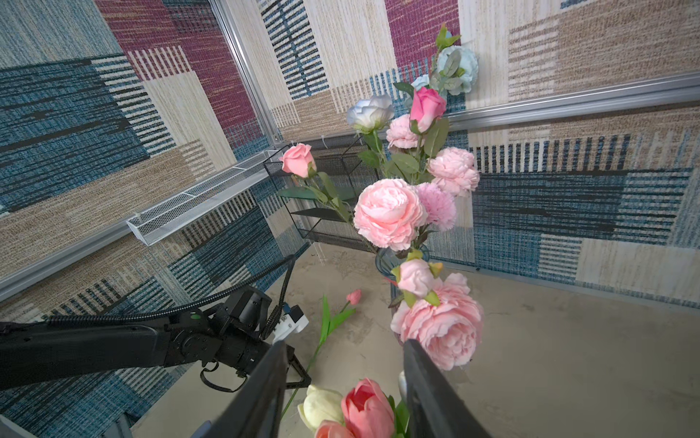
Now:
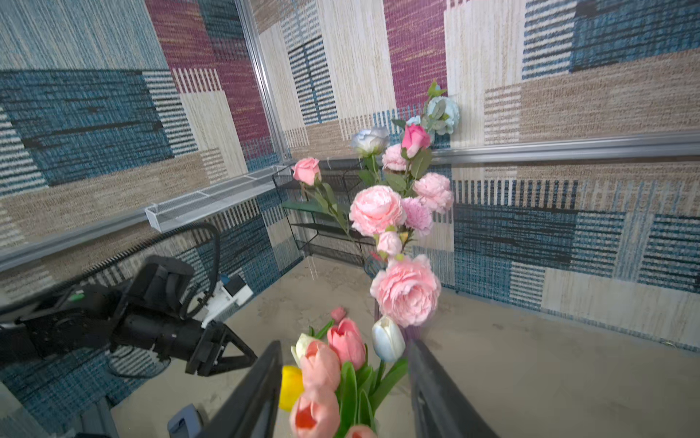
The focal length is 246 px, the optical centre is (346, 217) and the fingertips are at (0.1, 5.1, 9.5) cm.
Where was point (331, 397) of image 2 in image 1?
out of view
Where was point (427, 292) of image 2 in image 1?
[470, 329]
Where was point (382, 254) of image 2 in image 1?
[407, 293]
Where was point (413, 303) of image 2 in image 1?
[452, 343]
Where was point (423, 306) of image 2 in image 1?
[464, 346]
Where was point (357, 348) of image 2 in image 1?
[383, 423]
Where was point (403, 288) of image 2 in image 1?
[437, 329]
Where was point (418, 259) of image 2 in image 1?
[451, 283]
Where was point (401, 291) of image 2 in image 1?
[435, 333]
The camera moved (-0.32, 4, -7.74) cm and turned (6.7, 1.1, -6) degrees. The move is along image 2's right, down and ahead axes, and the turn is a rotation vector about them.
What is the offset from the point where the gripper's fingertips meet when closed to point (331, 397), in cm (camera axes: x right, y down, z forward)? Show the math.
In image 1: out of view, so can't triangulate
Depth by eye ≈ 17.0 cm
Right of the camera ≈ -1.0 cm
Down from the camera ≈ 11.6 cm
Offset = (right, down, depth) - fingertips = (-1.0, 11.6, 17.0) - (0.1, 5.1, 9.5) = (-1.1, 6.5, 7.5) cm
Between the fingers? no
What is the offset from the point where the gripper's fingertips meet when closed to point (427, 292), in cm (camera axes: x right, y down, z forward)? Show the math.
In image 1: (470, 329)
Lens distortion: small
Without the rotation = (470, 329) rotated by (-6.7, -1.1, 6) degrees = (458, 378)
Shift in y = 378 - 292 = 86 px
Pixels from centre = 378 - 217 = 161 px
Depth = (focal length * move down - pixels from centre * move ahead) / shift = (246 * 4 - 161 * (-7.74)) / 86 = (984 - (-1246.14)) / 86 = 2230.14 / 86 = 25.9 cm
Right of the camera ≈ 8.6 cm
Down from the camera ≈ 7.4 cm
Offset = (right, down, depth) - fingertips = (8.6, 7.4, 25.9) - (0.1, 5.1, 9.5) = (8.5, 2.3, 16.4) cm
Between the fingers? no
